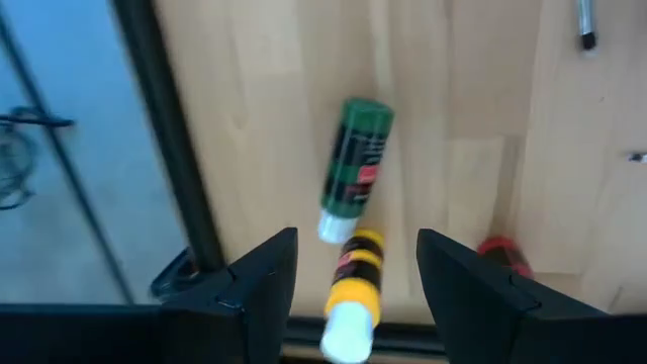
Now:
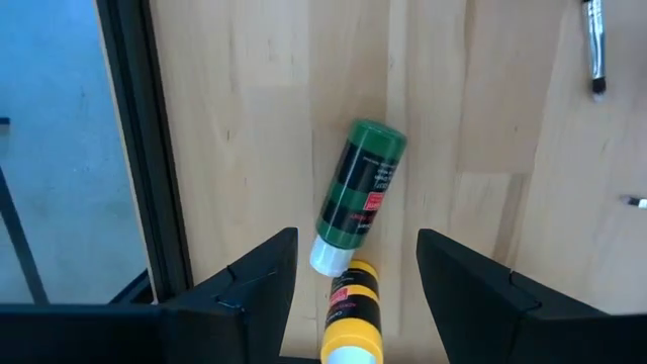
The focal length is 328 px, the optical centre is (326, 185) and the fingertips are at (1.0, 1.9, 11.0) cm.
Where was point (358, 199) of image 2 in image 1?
[354, 173]
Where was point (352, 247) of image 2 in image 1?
[354, 216]
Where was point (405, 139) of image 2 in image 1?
[393, 112]
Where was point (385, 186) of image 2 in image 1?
[377, 159]
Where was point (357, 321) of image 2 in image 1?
[358, 282]
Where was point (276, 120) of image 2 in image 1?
[277, 106]
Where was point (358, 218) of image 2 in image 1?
[356, 190]
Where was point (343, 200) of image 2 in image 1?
[340, 176]
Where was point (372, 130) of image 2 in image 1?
[358, 111]
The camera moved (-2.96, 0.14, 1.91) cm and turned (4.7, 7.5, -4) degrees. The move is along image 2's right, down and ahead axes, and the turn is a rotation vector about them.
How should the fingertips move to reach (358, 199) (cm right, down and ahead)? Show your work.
Same point in image 1: (354, 173)
Lens distortion: small
Without the rotation = (354, 173) rotated by (-4.7, -7.5, 4) degrees = (311, 200)
Parallax in x = 311 - 358 = -47 px
Pixels from centre = 311 - 326 = -15 px
Depth = (focal length · move right - pixels from centre · move ahead) / parallax = (328 · (-2.96) - (-15) · 1.91) / (-47) = (-970.88 - (-28.65)) / (-47) = -942.23 / (-47) = 20.0 cm
Right of the camera = (x - centre x) · depth / focal length = (358 - 326) · 20.0 / 328 = 2.0 cm
Down from the camera = (y - centre y) · depth / focal length = (199 - 185) · 20.0 / 328 = 0.9 cm
From the fingertips = (right, down, depth) - fingertips = (2.0, 0.9, 20.0) - (1.0, 1.9, 11.0) = (1.0, -1.0, 9.0) cm
Would the fingertips close on that exact spot? no
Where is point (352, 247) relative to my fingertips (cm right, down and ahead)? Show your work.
Same point in image 1: (354, 216)
Lens distortion: small
Without the rotation = (354, 216) rotated by (-4.7, -7.5, 4) degrees = (308, 244)
Parallax in x = 308 - 352 = -44 px
Pixels from centre = 308 - 326 = -18 px
Depth = (focal length · move right - pixels from centre · move ahead) / parallax = (328 · (-2.96) - (-18) · 1.91) / (-44) = (-970.88 - (-34.38)) / (-44) = -936.5 / (-44) = 21.3 cm
Right of the camera = (x - centre x) · depth / focal length = (352 - 326) · 21.3 / 328 = 1.7 cm
Down from the camera = (y - centre y) · depth / focal length = (247 - 185) · 21.3 / 328 = 4.0 cm
From the fingertips = (right, down, depth) - fingertips = (1.7, 4.0, 21.3) - (1.0, 1.9, 11.0) = (0.7, 2.1, 10.3) cm
Would the fingertips close on that exact spot? no
